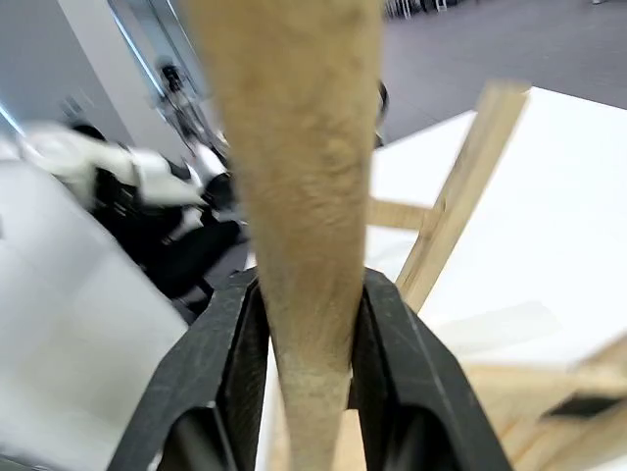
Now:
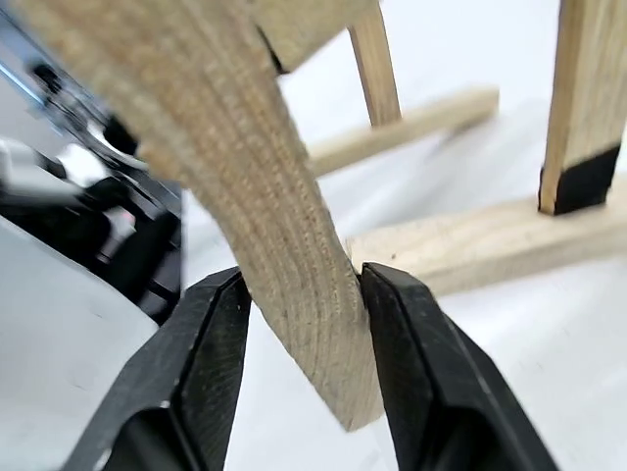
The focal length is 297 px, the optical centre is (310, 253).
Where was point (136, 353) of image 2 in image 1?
on the gripper
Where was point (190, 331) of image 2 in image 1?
on the gripper
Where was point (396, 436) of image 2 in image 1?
on the gripper
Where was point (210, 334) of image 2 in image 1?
on the gripper
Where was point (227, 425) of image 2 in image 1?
on the gripper
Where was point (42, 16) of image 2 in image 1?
on the gripper
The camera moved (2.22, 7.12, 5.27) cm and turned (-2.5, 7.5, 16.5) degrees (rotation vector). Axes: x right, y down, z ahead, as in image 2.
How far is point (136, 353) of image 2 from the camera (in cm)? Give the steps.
Same point in image 1: it moves with the camera, so can't triangulate
Estimated depth: about 6.1 cm
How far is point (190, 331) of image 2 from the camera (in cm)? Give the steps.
Same point in image 1: it moves with the camera, so can't triangulate
Estimated depth: about 6.2 cm
